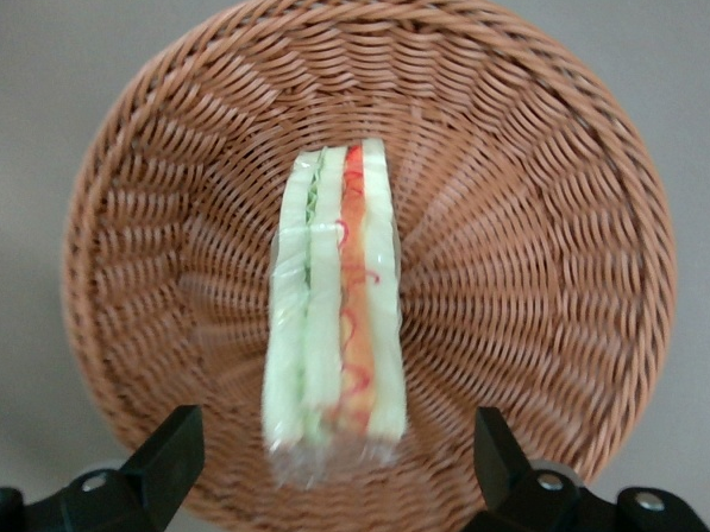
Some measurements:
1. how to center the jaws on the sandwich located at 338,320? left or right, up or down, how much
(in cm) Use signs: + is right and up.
[-0.2, +3.2]
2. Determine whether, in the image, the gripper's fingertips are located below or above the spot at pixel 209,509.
above
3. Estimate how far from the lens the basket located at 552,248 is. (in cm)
25.3
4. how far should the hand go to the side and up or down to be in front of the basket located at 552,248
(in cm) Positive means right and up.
[+10.9, +4.6]
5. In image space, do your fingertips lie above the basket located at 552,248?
no
